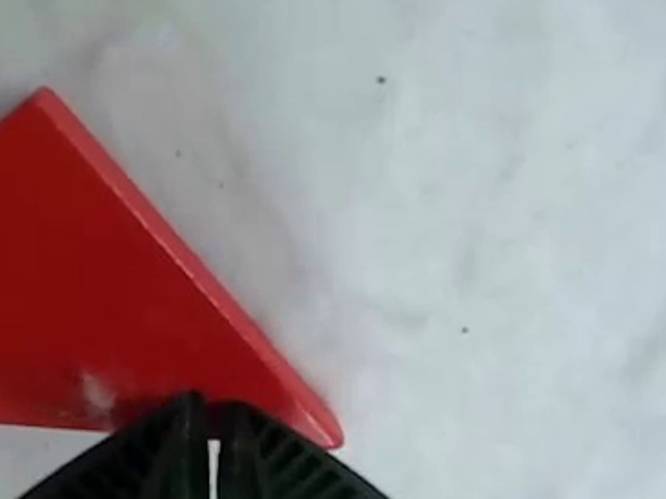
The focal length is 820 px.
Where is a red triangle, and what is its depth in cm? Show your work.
Pixel: (13, 297)
Edges: (19, 425), (43, 89)
Span in pixels = √((43 − 19)² + (425 − 89)²) = 337 px
Actual span ≈ 4.8 cm
Distance = focal length × actual span / span in pixels = 820 × 4.8 / 337 = 11.7 cm
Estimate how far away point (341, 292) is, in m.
0.125
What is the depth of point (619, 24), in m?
0.114
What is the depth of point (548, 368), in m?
0.130
